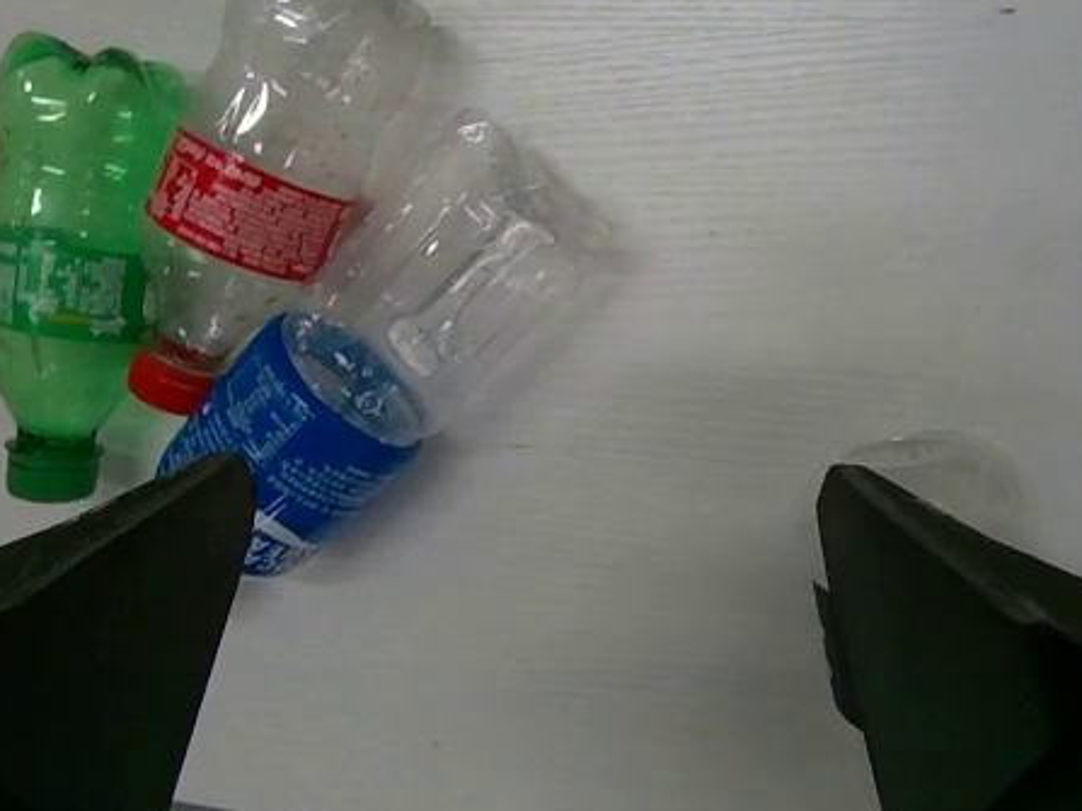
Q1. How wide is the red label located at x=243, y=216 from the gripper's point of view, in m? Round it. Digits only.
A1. 0.03

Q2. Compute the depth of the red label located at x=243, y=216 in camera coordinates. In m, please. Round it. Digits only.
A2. 0.29

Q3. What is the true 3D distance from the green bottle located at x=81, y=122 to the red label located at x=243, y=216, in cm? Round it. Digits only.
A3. 8

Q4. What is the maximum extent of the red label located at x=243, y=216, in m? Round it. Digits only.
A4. 0.06

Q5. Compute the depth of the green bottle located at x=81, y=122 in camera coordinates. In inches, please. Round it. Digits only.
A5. 12

